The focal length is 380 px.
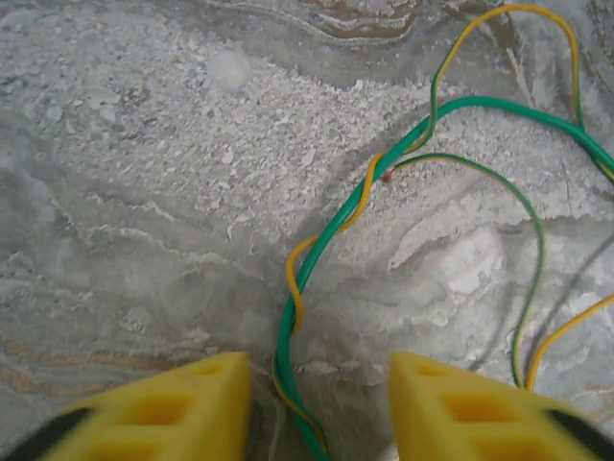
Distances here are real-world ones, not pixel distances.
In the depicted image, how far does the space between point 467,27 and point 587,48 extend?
0.049 metres

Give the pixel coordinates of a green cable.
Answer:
(480, 100)

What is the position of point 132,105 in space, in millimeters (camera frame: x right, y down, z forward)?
(-49, -34, 102)

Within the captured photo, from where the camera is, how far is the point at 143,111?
102mm

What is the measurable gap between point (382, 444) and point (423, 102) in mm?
102

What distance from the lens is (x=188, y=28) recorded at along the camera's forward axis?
4.27 inches

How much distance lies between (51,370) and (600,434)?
0.110 m

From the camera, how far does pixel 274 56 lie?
113 millimetres

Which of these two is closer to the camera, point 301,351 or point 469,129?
point 301,351

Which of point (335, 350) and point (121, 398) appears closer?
point (121, 398)

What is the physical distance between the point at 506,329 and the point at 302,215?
70mm

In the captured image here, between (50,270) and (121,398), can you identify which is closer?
(121,398)

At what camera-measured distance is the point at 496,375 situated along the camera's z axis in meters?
0.110

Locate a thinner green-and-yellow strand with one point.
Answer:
(541,240)

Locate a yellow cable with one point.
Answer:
[575, 67]

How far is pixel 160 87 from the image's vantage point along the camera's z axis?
104 millimetres

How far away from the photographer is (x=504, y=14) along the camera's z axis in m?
0.133

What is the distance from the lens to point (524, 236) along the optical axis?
11.9 centimetres

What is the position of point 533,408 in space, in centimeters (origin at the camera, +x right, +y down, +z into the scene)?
(3.8, 3.0, 6.3)

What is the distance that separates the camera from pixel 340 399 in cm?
10.0
